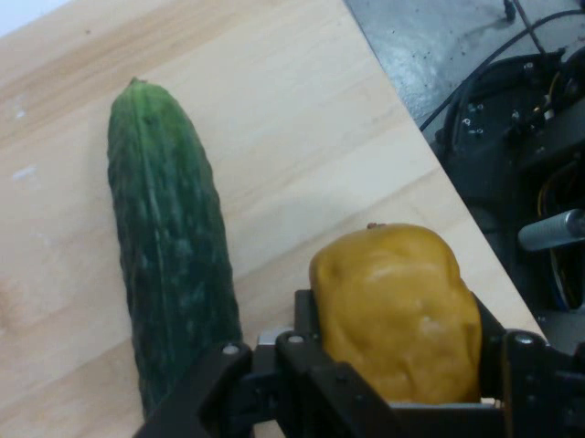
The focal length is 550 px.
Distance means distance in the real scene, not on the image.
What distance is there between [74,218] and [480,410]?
0.18 metres

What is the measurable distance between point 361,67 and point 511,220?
59.2cm

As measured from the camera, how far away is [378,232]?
166 mm

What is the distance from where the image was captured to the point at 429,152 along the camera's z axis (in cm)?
24.1

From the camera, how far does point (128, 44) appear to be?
0.797ft

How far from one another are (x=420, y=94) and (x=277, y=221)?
74.2 cm

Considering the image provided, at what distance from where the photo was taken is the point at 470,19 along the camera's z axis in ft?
3.08

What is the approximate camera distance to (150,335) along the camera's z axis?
0.19 metres

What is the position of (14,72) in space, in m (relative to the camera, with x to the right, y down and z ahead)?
(-0.120, -0.063, 0.240)

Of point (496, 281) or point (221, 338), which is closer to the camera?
point (221, 338)

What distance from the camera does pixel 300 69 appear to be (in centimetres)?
24.4

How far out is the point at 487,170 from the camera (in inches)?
30.53

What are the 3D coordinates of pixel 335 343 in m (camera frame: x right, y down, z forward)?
(0.011, 0.033, 0.147)

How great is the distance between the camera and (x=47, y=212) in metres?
0.23

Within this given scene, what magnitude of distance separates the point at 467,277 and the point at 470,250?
0.46 inches

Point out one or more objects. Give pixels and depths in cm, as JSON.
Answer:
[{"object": "cutting board", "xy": [302, 119], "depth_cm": 24.1}, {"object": "yellow bell pepper", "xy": [398, 311], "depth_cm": 14.6}]

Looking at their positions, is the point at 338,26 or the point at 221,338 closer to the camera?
the point at 221,338

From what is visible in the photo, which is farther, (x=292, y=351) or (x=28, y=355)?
(x=28, y=355)
